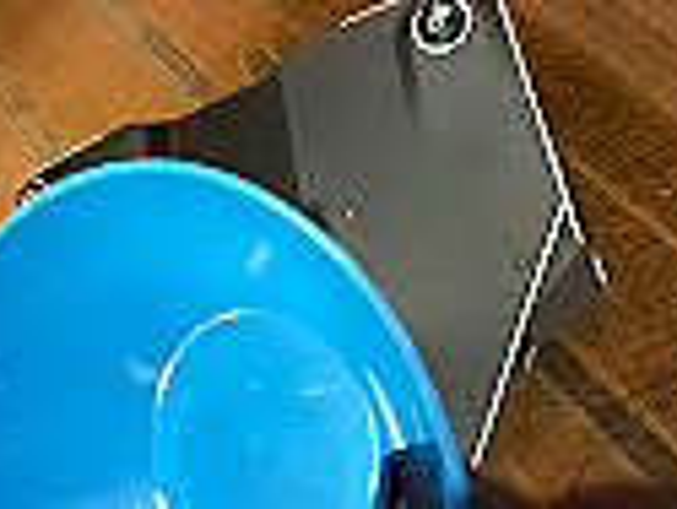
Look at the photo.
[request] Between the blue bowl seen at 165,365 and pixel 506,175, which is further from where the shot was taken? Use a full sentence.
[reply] Of the two, pixel 506,175 and the blue bowl seen at 165,365, the farther is pixel 506,175.
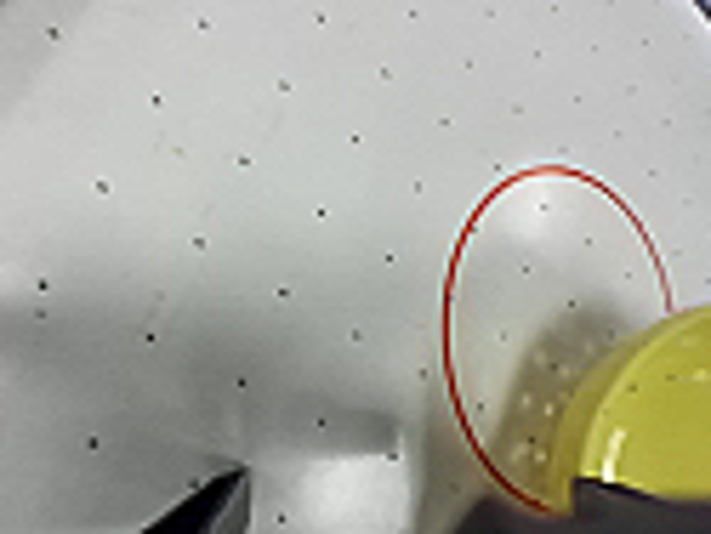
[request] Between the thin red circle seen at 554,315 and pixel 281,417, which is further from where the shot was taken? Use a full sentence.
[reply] Of the two, pixel 281,417 and the thin red circle seen at 554,315, the farther is the thin red circle seen at 554,315.
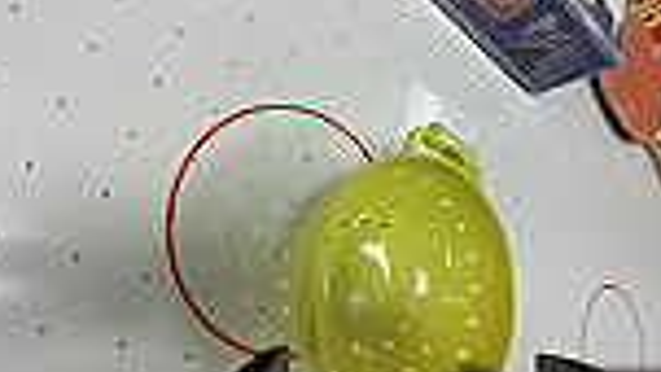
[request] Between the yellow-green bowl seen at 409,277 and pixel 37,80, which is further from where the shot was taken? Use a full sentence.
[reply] Of the two, pixel 37,80 and the yellow-green bowl seen at 409,277, the farther is the yellow-green bowl seen at 409,277.
